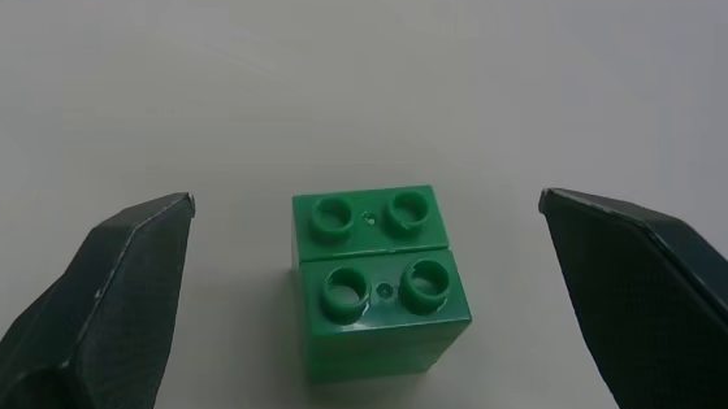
I need the width of the small green studded plastic brick.
a. 3.1 centimeters
b. 20.9 centimeters
c. 5.8 centimeters
d. 11.0 centimeters

a.

How far is the small green studded plastic brick from me, looking through this camera?
a. 14.2 centimeters
b. 10.0 centimeters

b.

